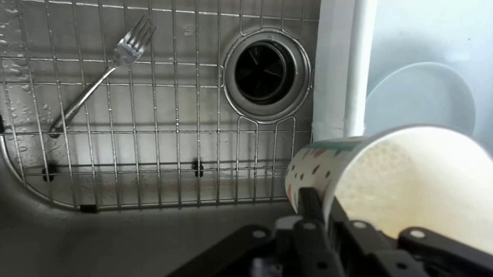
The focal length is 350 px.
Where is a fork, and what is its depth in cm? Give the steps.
Position in the image: (131, 46)
Edges: (53, 137), (152, 23)
Span in pixels = sqrt((152 - 53)^2 + (137 - 23)^2) = 151 px
Physical span: about 18.9 cm
Depth = focal length * physical span / span in pixels = 350 * 18.9 / 151 = 43.8 cm
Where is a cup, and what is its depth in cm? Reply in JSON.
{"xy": [411, 177], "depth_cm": 21.2}
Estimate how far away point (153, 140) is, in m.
0.471
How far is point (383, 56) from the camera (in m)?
0.448
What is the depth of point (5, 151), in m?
0.424
